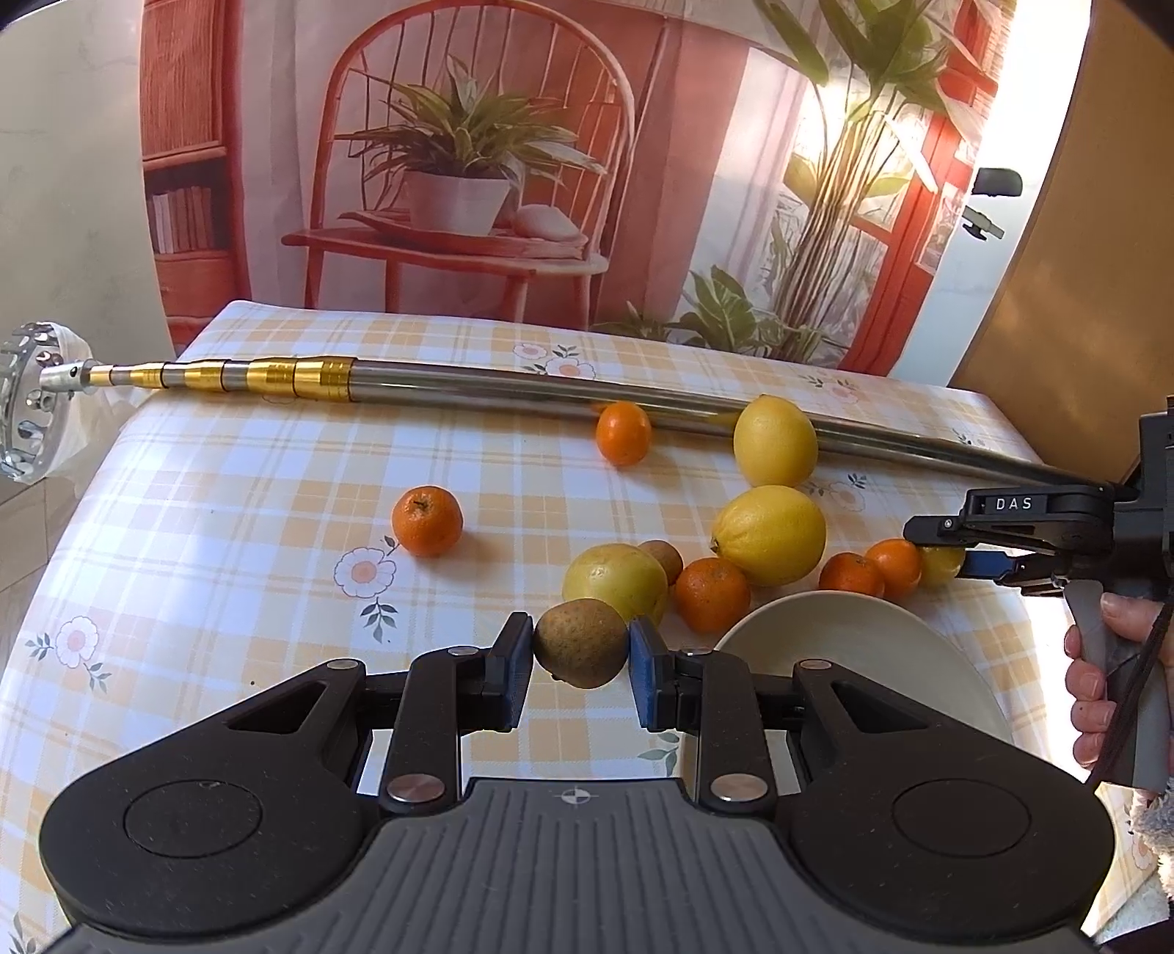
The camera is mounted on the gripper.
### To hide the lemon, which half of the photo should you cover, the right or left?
right

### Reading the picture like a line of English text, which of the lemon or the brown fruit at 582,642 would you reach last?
the lemon

